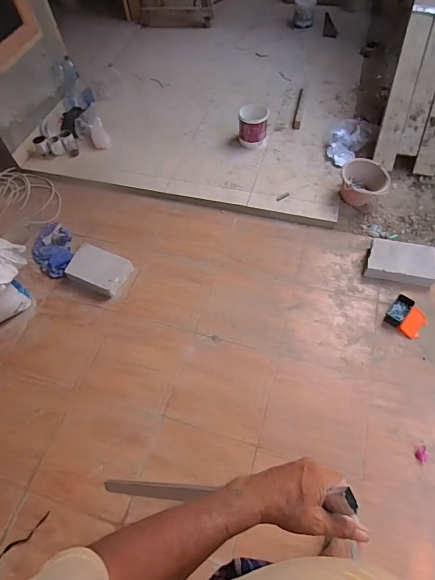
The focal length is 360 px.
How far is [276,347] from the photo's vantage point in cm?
161.9

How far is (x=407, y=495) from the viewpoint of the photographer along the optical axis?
4.151 ft

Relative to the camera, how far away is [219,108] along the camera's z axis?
2511 millimetres

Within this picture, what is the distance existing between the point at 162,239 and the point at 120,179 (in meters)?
0.582

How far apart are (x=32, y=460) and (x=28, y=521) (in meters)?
0.199

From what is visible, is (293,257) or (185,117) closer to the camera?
(293,257)

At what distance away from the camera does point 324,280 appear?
1790 millimetres

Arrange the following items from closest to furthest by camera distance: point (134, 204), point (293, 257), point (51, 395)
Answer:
point (51, 395) < point (293, 257) < point (134, 204)

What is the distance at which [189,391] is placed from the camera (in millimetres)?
1503

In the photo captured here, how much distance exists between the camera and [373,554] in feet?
3.956

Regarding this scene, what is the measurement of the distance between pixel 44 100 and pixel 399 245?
90.13 inches

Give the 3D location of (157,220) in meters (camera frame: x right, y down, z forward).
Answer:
(-0.337, -0.392, 2.026)

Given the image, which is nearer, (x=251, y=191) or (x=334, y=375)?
(x=334, y=375)

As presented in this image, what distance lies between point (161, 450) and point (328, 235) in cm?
133.2

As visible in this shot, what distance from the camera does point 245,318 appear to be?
1.705 metres

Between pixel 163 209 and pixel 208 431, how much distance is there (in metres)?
1.242

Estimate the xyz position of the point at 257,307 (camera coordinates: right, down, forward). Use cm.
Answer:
(19.3, 8.3, 174.2)

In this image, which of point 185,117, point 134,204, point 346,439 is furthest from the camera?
point 185,117

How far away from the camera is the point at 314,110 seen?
8.058 ft

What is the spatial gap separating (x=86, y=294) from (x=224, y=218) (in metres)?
0.831

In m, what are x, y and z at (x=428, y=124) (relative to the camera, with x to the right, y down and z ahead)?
(1.170, -0.917, 1.992)

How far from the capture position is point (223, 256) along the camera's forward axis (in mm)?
1892

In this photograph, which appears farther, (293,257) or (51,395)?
(293,257)
